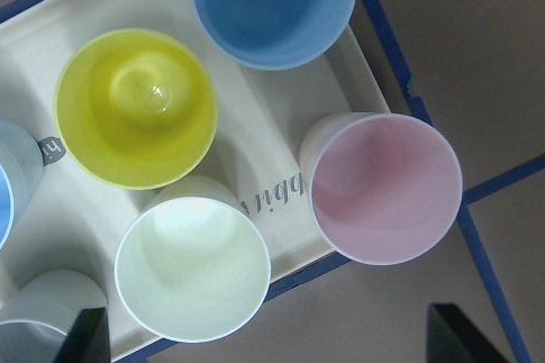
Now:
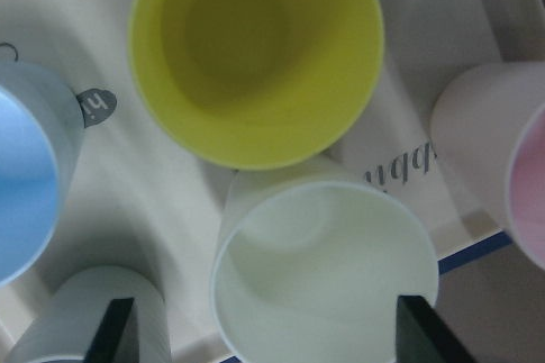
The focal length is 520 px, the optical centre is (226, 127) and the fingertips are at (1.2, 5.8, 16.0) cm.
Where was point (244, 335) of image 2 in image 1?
[145, 308]
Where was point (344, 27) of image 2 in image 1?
[203, 95]
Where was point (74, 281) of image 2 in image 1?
[37, 281]
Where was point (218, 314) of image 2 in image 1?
[121, 289]
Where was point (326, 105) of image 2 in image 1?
[194, 146]
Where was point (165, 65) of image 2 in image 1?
[92, 121]
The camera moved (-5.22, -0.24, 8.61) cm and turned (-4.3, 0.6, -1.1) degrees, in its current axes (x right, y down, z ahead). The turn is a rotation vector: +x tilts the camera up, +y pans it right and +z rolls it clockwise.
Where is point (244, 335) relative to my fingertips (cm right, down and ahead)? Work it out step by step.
In image 1: (145, 308)
Lens distortion: small
Corrected for the turn = (145, 308) rotated by (4.3, -0.6, 1.1) degrees = (138, 264)
Parallax in x = 138 - 244 = -106 px
Pixels from centre = 138 - 226 = -88 px
Depth = (focal length * move right - pixels from centre * move ahead) / parallax = (520 * (-5.22) - (-88) * 8.61) / (-106) = (-2714.4 - (-757.68)) / (-106) = -1956.72 / (-106) = 18.5 cm
Right of the camera = (x - centre x) * depth / focal length = (244 - 226) * 18.5 / 520 = 0.6 cm
Down from the camera = (y - centre y) * depth / focal length = (335 - 127) * 18.5 / 520 = 7.4 cm
Offset = (right, down, depth) - fingertips = (0.6, 7.4, 18.5) - (1.2, 5.8, 16.0) = (-0.6, 1.6, 2.5) cm
Between the fingers? no
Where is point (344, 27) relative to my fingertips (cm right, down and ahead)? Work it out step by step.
In image 1: (203, 95)
Lens distortion: small
Corrected for the turn = (203, 95) rotated by (4.3, -0.6, 1.1) degrees = (198, 55)
Parallax in x = 198 - 344 = -146 px
Pixels from centre = 198 - 226 = -28 px
Depth = (focal length * move right - pixels from centre * move ahead) / parallax = (520 * (-5.22) - (-28) * 8.61) / (-146) = (-2714.4 - (-241.08)) / (-146) = -2473.32 / (-146) = 16.9 cm
Right of the camera = (x - centre x) * depth / focal length = (344 - 226) * 16.9 / 520 = 3.8 cm
Down from the camera = (y - centre y) * depth / focal length = (27 - 127) * 16.9 / 520 = -3.2 cm
Offset = (right, down, depth) - fingertips = (3.8, -3.2, 16.9) - (1.2, 5.8, 16.0) = (2.6, -9.0, 0.9) cm
Between the fingers? no
